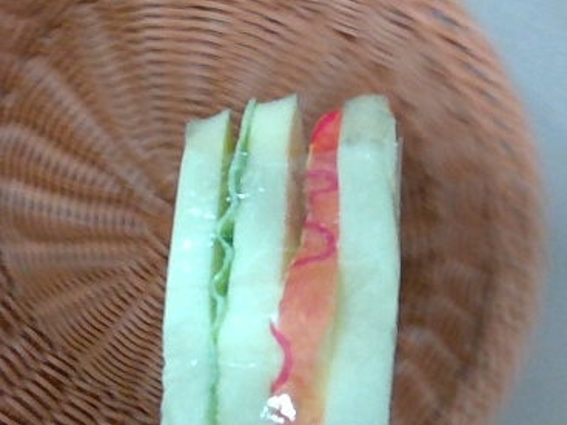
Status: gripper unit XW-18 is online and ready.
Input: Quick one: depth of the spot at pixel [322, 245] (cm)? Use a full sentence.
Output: The distance between the lens and the spot at pixel [322, 245] is 12.2 cm.
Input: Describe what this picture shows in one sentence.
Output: A wrapped sandwich with pale bread and layers of green and red-orange filling is seen from above against a round woven basket.
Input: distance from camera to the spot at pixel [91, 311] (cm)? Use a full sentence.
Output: The z-distance from the camera to the spot at pixel [91, 311] is 30.9 cm.
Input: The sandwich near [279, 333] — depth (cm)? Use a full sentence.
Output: The distance between the lens and the sandwich near [279, 333] is 11.6 cm.
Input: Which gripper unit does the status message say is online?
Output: The unit that is online is XW-18.
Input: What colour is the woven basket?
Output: The woven basket is brown.
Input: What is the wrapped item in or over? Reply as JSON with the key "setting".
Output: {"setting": "a round woven basket"}
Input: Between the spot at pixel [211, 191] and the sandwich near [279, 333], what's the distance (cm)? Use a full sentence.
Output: Measured in 3D, the distance from the spot at pixel [211, 191] to the sandwich near [279, 333] is 3.5 cm.
